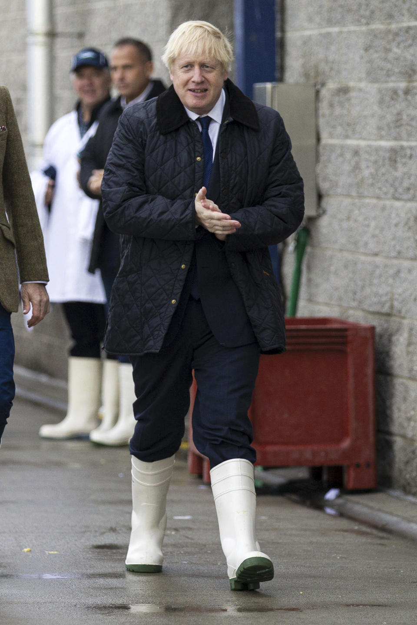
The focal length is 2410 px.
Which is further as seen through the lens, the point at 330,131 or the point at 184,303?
the point at 330,131

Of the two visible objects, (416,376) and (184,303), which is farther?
(416,376)

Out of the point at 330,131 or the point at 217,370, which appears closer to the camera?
the point at 217,370

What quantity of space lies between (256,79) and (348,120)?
4.06 ft

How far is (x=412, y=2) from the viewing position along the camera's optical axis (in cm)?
1150

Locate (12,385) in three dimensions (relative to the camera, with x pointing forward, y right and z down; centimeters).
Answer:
(840, -68, 25)

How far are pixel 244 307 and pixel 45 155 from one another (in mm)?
7303

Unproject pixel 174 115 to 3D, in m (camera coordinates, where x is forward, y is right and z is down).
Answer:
(8.39, -0.12, -0.69)

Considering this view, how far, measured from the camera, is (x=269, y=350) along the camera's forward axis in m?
8.34

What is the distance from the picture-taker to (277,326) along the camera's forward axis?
8383 mm

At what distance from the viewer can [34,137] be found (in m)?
18.9

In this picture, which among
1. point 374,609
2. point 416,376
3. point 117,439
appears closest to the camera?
point 374,609

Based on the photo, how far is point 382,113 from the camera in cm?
1206

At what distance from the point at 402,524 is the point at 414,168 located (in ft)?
6.22

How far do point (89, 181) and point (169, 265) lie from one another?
5.18 meters

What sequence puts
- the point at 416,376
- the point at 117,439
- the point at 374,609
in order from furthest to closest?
the point at 117,439 > the point at 416,376 > the point at 374,609

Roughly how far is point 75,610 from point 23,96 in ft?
44.5

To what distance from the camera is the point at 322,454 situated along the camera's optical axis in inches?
462

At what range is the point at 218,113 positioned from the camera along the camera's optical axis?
8.52 metres

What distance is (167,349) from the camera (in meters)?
8.45

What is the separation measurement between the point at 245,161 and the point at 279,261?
5715 mm

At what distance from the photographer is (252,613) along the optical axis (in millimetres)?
7766

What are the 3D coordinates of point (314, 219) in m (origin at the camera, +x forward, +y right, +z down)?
(13.30, 0.58, -0.51)
